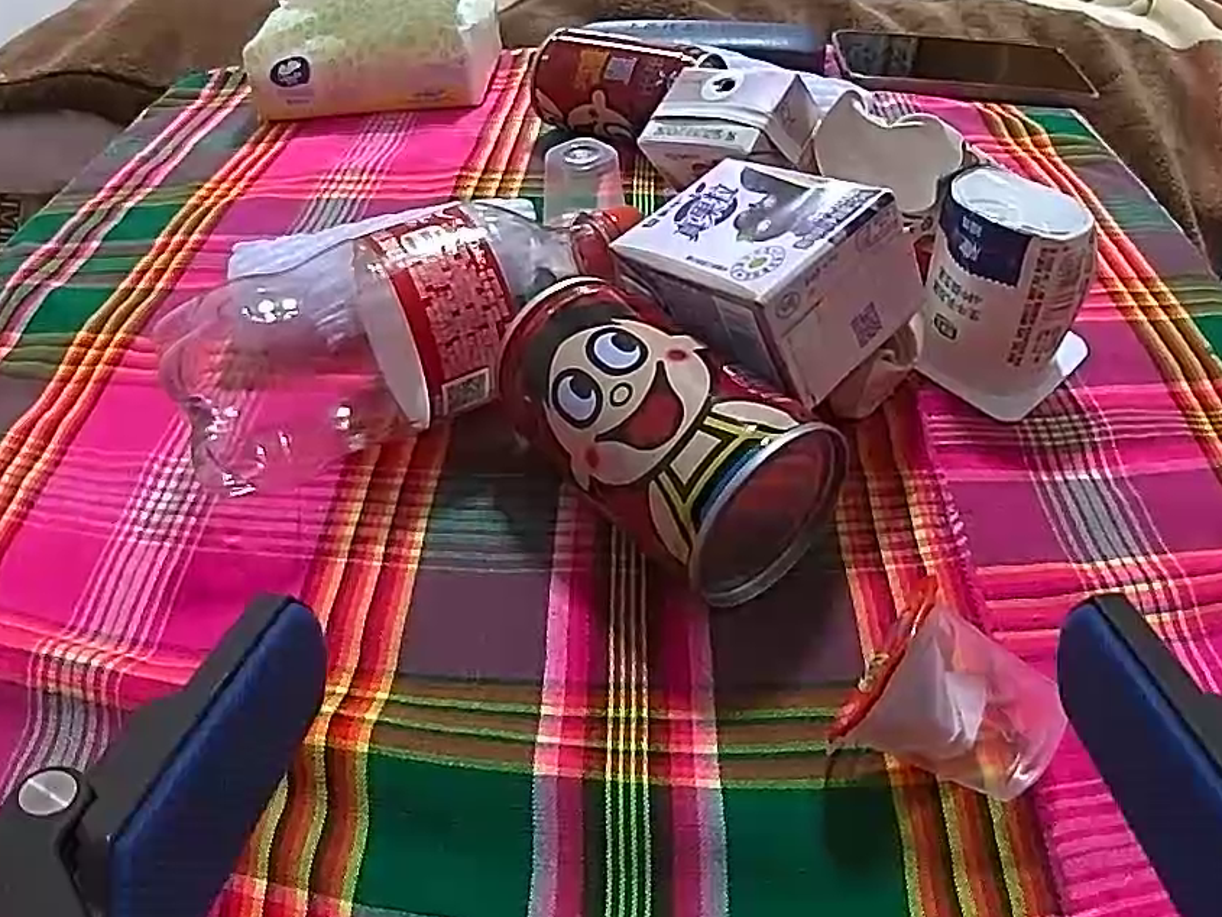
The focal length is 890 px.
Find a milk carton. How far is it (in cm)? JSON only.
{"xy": [778, 262], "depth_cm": 20.8}
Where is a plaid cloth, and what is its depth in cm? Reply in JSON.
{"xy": [593, 774], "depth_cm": 17.1}
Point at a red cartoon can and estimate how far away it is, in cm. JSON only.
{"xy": [677, 441], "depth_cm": 19.3}
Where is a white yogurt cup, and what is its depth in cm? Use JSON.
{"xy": [1004, 271], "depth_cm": 25.0}
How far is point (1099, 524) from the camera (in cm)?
22.9
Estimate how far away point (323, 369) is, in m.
0.229
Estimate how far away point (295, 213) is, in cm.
36.8
